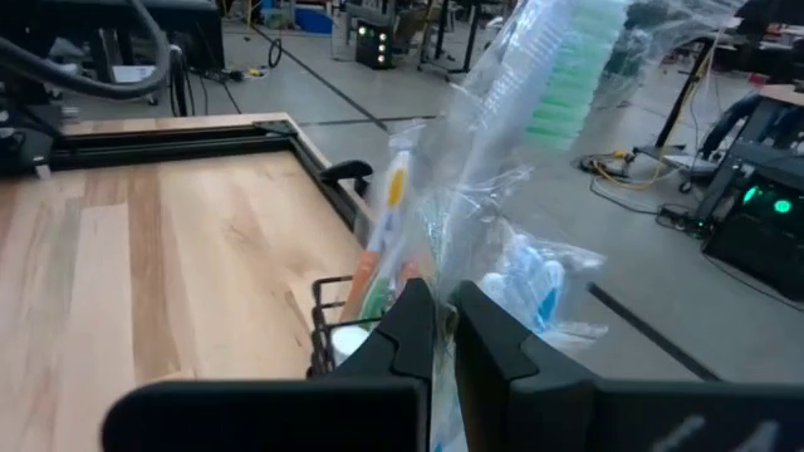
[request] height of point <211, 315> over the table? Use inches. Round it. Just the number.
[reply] 0
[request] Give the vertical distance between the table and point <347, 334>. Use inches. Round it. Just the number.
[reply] 4
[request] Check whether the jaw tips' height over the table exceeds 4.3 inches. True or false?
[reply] True.
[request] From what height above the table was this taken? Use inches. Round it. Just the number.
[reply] 11
